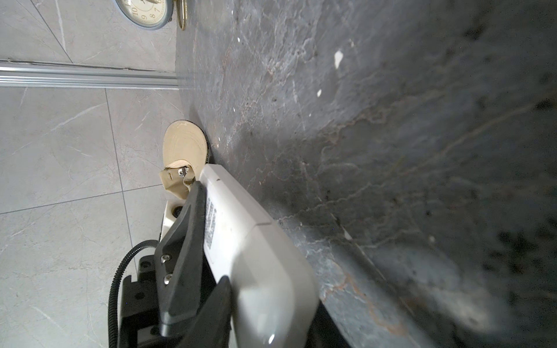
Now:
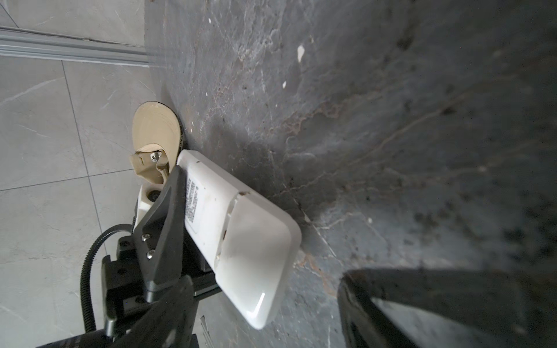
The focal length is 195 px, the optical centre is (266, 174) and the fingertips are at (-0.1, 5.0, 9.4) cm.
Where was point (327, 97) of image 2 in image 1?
[371, 102]
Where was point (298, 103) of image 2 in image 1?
[335, 111]
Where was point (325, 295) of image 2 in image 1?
[371, 325]
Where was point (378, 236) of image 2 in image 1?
[444, 259]
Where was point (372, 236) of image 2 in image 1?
[436, 258]
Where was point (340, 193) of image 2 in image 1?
[390, 207]
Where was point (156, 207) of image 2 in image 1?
[176, 226]
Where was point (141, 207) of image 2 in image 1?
[166, 223]
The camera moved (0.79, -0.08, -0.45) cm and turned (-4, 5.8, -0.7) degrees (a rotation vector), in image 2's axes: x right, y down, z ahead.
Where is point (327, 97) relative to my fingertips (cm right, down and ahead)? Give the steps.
In image 1: (371, 102)
Lens distortion: small
Corrected for the turn = (371, 102) rotated by (4, -5.8, 0.7) degrees = (350, 91)
Parallax in x = 350 - 327 = 23 px
Pixels from centre = 350 - 266 = 84 px
Depth = (focal length * move right - pixels from centre * move ahead) / parallax = (195 * 0.79 - 84 * (-0.45)) / 23 = (154.05 - (-37.8)) / 23 = 191.85 / 23 = 8.3 cm
Right of the camera ≈ 2.6 cm
Down from the camera ≈ -3.1 cm
From the fingertips = (right, down, depth) - fingertips = (2.6, -3.1, 8.3) - (-0.1, 5.0, 9.4) = (2.7, -8.1, -1.1) cm
Would closing now pinch that exact spot? no
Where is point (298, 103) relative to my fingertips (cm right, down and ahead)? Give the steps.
In image 1: (335, 111)
Lens distortion: small
Corrected for the turn = (335, 111) rotated by (4, -5.8, 0.7) degrees = (316, 99)
Parallax in x = 316 - 298 = 18 px
Pixels from centre = 316 - 266 = 50 px
Depth = (focal length * move right - pixels from centre * move ahead) / parallax = (195 * 0.79 - 50 * (-0.45)) / 18 = (154.05 - (-22.5)) / 18 = 176.55 / 18 = 9.8 cm
Right of the camera ≈ 1.6 cm
Down from the camera ≈ -3.3 cm
From the fingertips = (right, down, depth) - fingertips = (1.6, -3.3, 9.8) - (-0.1, 5.0, 9.4) = (1.7, -8.3, 0.4) cm
Would closing now pinch that exact spot? no
